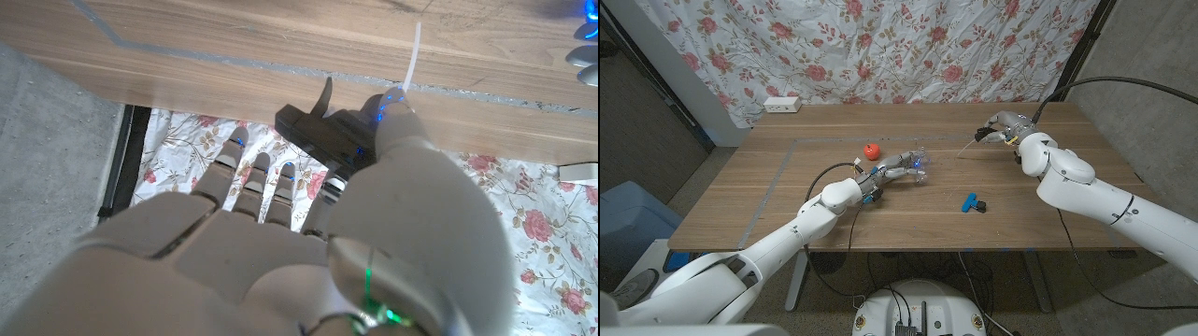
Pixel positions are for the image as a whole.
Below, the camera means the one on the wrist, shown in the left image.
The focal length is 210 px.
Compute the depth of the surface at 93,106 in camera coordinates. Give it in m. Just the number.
0.509

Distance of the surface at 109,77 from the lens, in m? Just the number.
0.409

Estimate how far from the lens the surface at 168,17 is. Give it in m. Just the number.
0.252

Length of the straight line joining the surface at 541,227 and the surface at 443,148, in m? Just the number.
0.305

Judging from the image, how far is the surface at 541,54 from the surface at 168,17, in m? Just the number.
0.443

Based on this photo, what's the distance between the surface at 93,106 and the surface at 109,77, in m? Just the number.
0.167

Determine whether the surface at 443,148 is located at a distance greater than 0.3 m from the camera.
yes

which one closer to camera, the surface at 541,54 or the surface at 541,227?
surface at 541,54

